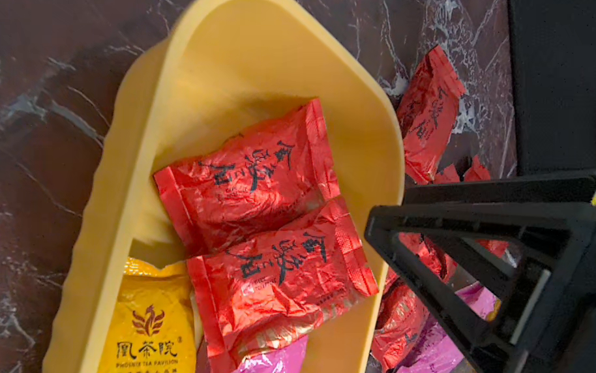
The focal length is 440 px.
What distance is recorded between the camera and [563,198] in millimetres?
202

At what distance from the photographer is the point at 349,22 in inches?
13.01

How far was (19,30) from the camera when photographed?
0.168 metres

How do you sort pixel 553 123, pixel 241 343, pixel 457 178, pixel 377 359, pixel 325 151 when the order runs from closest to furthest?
1. pixel 241 343
2. pixel 325 151
3. pixel 377 359
4. pixel 457 178
5. pixel 553 123

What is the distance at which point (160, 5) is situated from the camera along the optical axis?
8.52 inches

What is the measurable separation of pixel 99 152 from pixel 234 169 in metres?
0.063

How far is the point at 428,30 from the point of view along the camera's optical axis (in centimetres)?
41.5

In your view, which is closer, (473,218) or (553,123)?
(473,218)

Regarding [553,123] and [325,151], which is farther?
[553,123]

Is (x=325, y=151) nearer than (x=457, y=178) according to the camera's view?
Yes

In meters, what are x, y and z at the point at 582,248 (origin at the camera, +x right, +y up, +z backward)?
(0.086, -0.019, -0.147)

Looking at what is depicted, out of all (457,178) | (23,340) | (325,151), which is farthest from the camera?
(457,178)

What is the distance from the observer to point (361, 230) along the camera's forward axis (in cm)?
27.4

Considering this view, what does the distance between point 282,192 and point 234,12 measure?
0.281 feet

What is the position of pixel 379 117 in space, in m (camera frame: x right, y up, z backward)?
(0.042, 0.033, -0.253)

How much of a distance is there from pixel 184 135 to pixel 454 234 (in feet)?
0.437

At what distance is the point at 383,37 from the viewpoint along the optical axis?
363mm

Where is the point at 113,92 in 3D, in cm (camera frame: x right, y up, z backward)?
(-8.5, 4.0, -19.8)

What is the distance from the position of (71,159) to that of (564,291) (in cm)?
19.1

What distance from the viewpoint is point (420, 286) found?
190 mm

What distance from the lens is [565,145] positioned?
1.816 feet

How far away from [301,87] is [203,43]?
0.059 meters

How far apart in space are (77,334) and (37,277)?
0.054m
